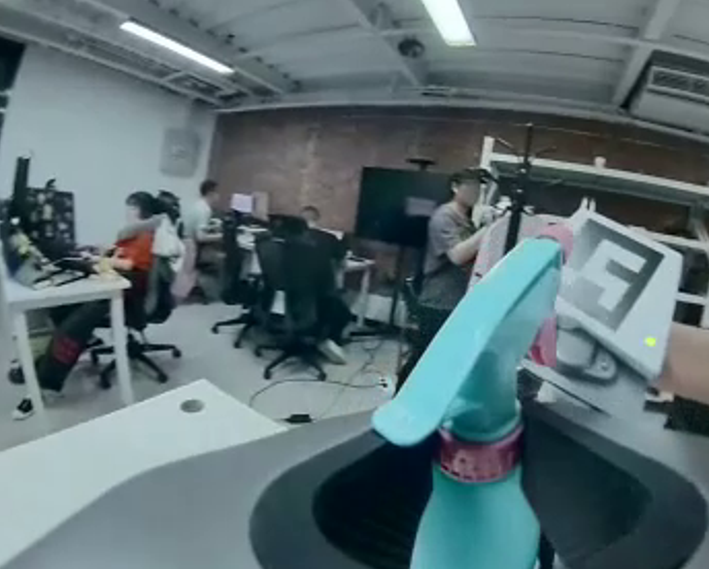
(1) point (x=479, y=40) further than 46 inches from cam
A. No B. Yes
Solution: B.
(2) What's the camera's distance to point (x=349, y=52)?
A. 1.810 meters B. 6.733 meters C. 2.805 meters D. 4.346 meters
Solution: C.
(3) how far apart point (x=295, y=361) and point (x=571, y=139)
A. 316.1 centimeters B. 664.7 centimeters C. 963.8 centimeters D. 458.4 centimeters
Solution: A.
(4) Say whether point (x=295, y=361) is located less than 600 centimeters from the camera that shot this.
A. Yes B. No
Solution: A.
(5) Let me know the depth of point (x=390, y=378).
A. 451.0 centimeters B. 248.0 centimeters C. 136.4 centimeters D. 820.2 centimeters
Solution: B.
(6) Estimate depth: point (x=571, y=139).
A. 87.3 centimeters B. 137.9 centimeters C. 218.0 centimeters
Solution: C.
